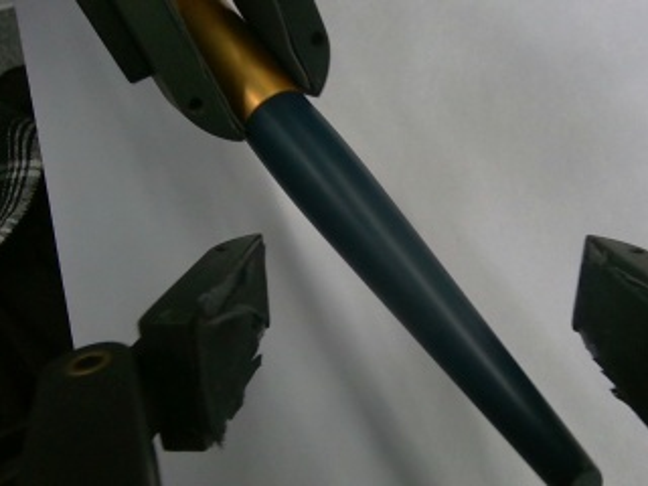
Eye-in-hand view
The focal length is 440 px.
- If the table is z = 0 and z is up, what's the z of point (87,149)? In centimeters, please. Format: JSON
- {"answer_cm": 0.0}
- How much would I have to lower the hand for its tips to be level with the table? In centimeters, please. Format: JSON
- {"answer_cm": 5.0}
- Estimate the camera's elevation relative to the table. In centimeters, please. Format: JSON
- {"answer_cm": 15.9}
